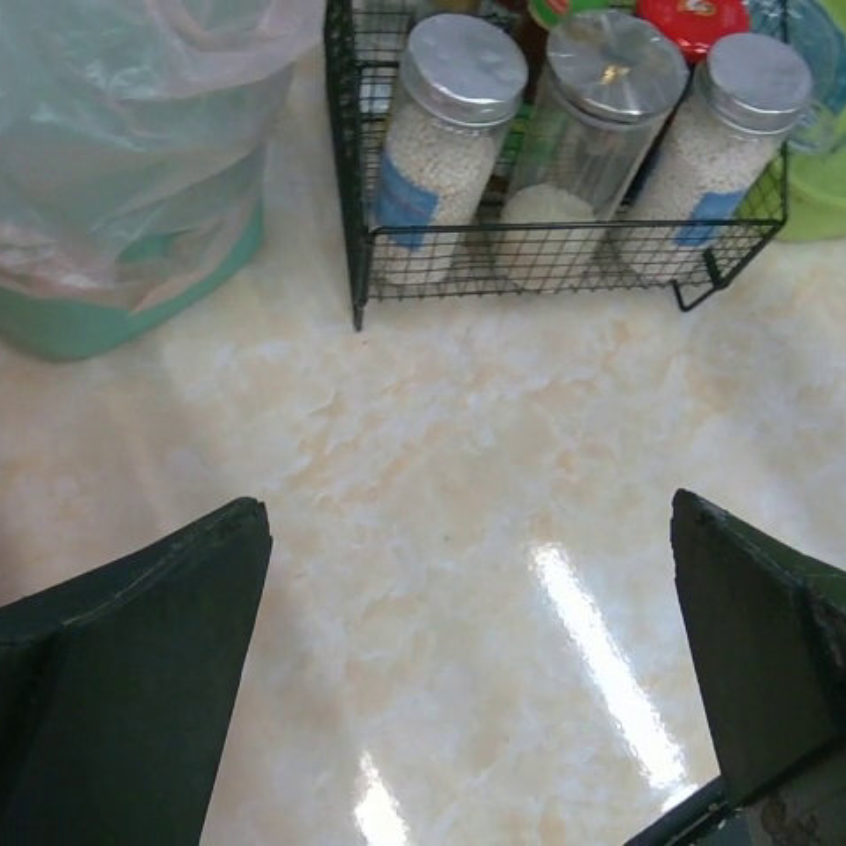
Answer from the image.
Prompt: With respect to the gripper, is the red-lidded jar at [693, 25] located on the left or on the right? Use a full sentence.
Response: Compared with the jaws, the red-lidded jar at [693, 25] is off to the right.

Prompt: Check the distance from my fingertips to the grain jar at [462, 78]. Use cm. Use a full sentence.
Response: The gap from the gripper tips to the grain jar at [462, 78] is around 23.4 centimeters.

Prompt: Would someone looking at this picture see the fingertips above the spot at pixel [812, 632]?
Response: Yes.

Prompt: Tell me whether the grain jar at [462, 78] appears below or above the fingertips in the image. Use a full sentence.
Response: The grain jar at [462, 78] appears above the fingertips in the image.

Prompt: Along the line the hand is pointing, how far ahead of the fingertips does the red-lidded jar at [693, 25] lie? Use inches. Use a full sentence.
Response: The remaining forward travel before the fingers are even with the red-lidded jar at [693, 25] is 13.0 inches.

